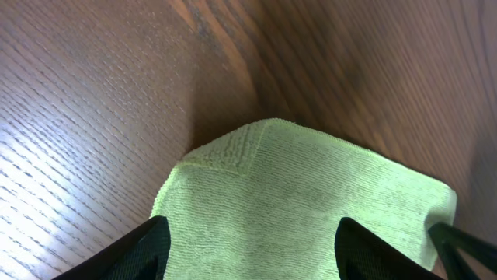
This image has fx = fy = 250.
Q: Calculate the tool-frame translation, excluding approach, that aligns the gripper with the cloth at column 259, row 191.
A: To center the cloth at column 259, row 191 on the tool axis, the gripper moves 0.7 centimeters to the right and 4.2 centimeters down.
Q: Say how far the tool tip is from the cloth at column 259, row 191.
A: Distance from the claw tips to the cloth at column 259, row 191 is estimated at 8.9 centimeters.
